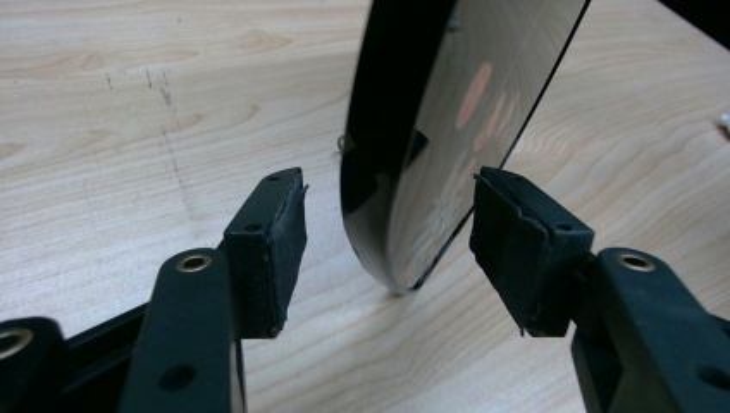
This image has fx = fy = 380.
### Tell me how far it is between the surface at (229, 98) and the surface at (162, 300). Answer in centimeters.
18.8

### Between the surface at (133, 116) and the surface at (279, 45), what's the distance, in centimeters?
11.3

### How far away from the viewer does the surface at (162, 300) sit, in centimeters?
6.4

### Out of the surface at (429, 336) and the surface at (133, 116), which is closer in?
surface at (429, 336)

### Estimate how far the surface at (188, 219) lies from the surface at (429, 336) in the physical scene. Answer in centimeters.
12.5

